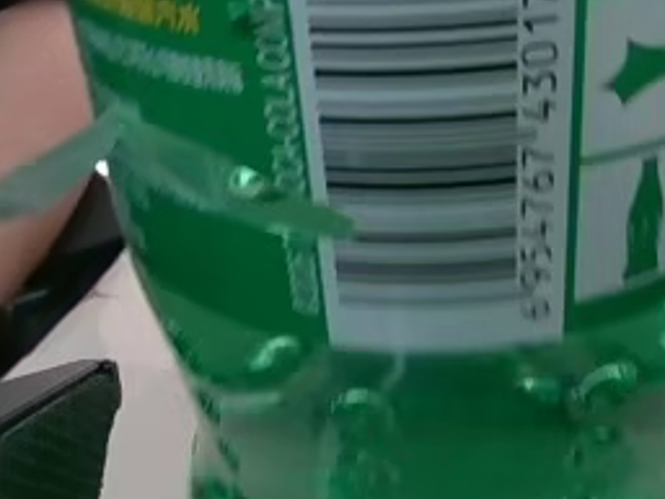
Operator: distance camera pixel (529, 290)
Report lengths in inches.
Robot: 3.2 inches from the camera.
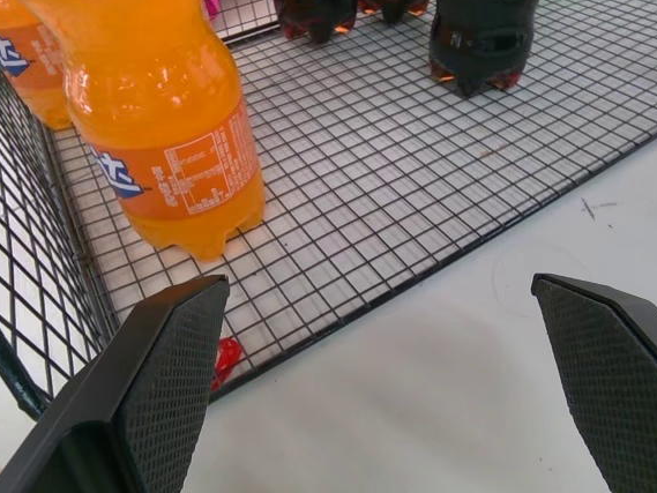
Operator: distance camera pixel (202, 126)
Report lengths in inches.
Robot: 6.5 inches from the camera.
